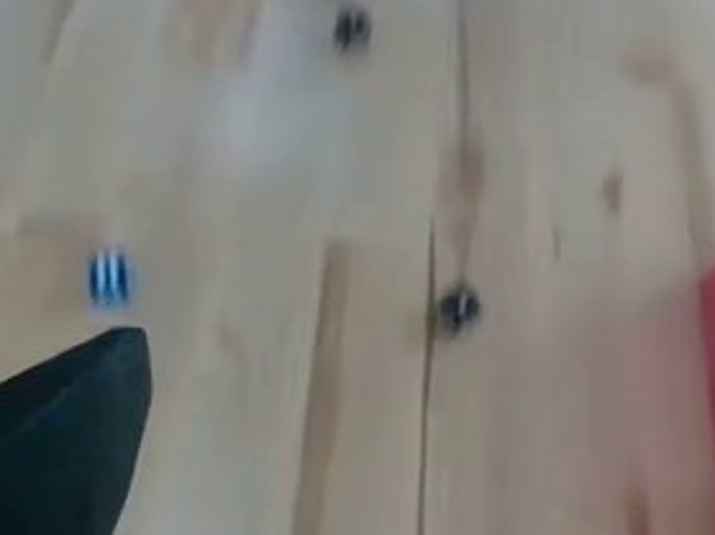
The range from the camera to point (x=447, y=229) is thirty-six centimetres.
From where the picture was taken, point (x=283, y=67) is about thirty-nine centimetres away.
The scene depth at point (x=624, y=367) is thirty-four centimetres.
Point (x=483, y=377) sits thirty-three centimetres from the camera.
Measured point to point, point (x=283, y=67) and point (x=447, y=229) are eleven centimetres apart.
The distance of point (x=583, y=415) from point (x=624, y=367) is about three centimetres.
The z-distance from the camera to point (x=583, y=415) is thirty-three centimetres.
Point (x=693, y=431) is at a depth of thirty-three centimetres.
